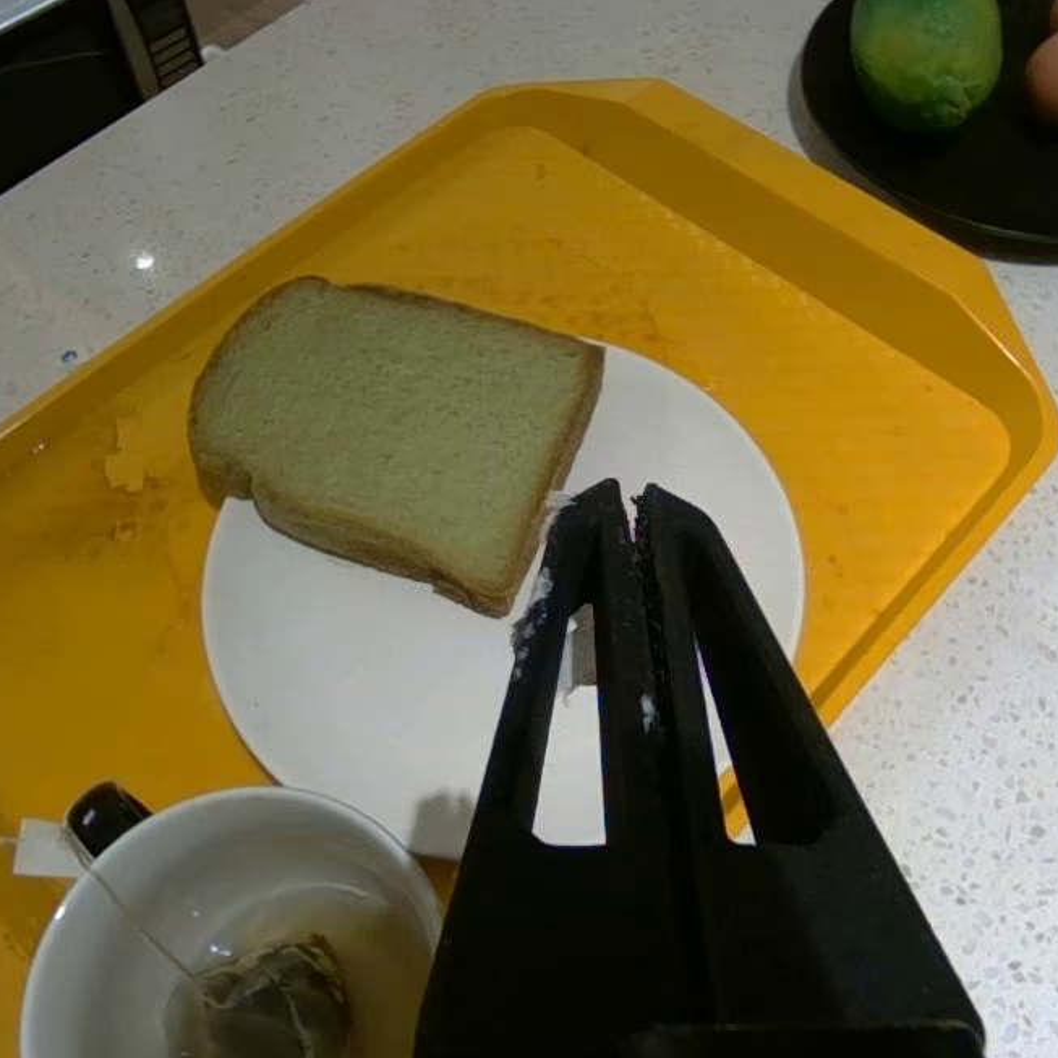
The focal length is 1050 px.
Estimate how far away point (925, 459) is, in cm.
40.4
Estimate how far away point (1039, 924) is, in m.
0.323
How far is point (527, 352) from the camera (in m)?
0.389
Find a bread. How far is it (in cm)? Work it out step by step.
Position in the image: (394, 433)
Endpoints: (214, 353), (560, 487)
Size in pixels = sqrt((560 - 214)^2 + (487 - 353)^2) = 371 px
Physical size ≈ 13.4 cm
Depth = focal length * physical size / size in pixels = 1050 * 13.4 / 371 = 37.9 cm
